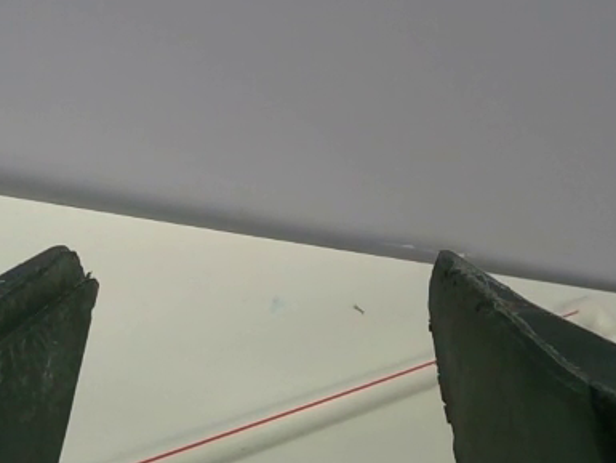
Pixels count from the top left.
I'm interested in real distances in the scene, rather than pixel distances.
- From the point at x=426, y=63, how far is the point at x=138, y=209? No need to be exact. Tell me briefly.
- About 29 cm, straight-line.
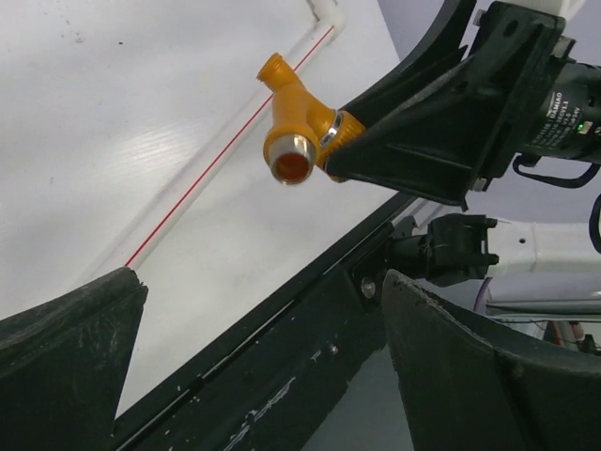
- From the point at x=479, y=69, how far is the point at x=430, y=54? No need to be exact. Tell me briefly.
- About 5 cm, straight-line.
